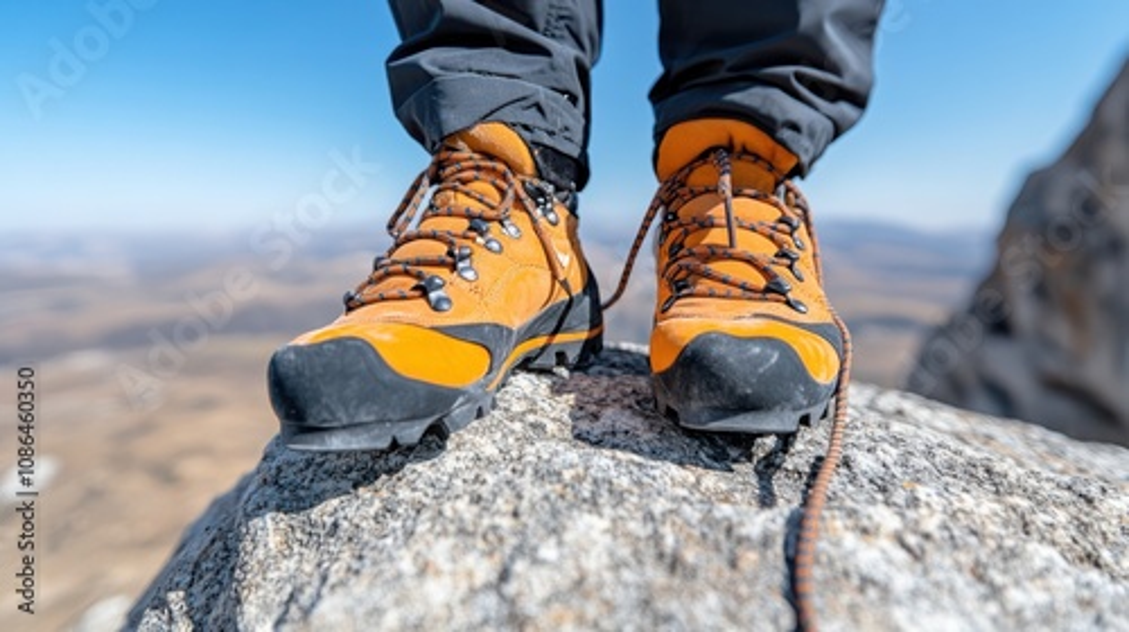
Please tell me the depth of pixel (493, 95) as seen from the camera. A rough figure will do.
24 inches
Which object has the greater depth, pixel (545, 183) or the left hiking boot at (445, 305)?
Pixel (545, 183)
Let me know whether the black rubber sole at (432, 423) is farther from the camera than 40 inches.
Nope
